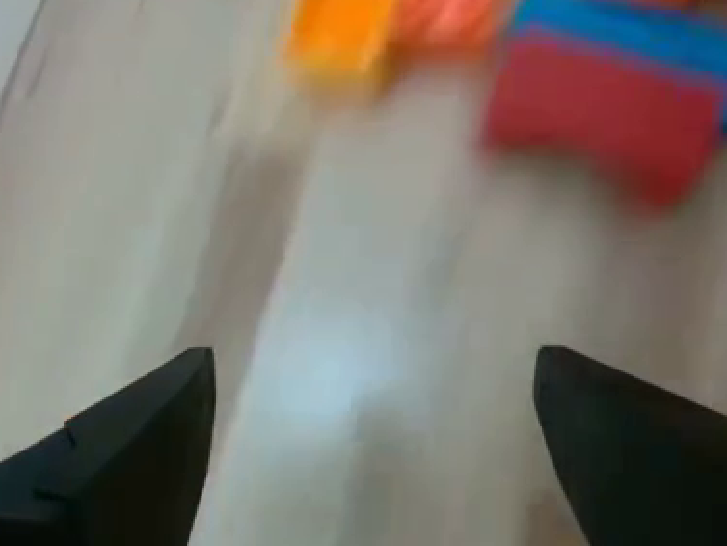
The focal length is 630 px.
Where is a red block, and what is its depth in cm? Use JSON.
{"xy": [621, 110], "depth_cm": 16.8}
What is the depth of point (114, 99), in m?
0.233
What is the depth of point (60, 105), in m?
0.237
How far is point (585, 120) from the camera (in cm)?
17.0
